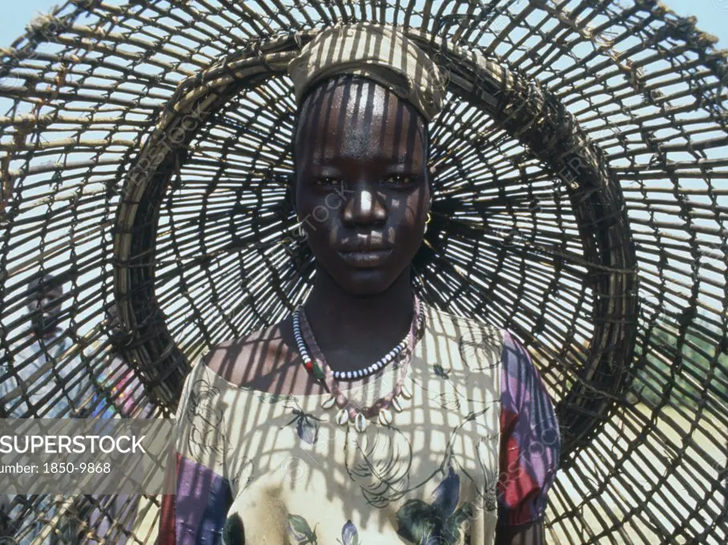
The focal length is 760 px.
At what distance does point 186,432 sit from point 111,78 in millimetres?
603

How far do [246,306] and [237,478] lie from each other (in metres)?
0.58

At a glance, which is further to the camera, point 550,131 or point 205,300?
point 205,300

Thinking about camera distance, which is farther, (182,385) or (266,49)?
(182,385)

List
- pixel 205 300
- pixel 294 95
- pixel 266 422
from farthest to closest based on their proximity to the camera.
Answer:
pixel 205 300
pixel 294 95
pixel 266 422

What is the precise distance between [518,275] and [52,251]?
85 centimetres

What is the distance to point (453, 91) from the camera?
1183 millimetres

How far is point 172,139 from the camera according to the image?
1270 mm

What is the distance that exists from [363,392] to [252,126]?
58 cm

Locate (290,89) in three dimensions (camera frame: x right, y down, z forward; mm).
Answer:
(-130, -326, 1350)

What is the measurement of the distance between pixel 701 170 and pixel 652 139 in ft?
0.32

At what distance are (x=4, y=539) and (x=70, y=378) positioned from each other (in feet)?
0.96

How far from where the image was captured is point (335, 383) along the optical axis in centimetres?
107

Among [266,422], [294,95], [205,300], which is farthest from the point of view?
[205,300]

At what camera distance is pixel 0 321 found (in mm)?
1205

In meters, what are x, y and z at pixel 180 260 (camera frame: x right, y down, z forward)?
(-0.34, -0.02, 1.41)

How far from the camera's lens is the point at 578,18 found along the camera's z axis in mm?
1086

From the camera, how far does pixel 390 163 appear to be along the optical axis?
1056 mm

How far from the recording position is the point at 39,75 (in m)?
1.11

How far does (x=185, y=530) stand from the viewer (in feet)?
3.33

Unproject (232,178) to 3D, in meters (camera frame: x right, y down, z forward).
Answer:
(-0.25, -0.18, 1.45)

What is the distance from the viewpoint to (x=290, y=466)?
3.29ft

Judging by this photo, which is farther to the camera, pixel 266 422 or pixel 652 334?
pixel 652 334
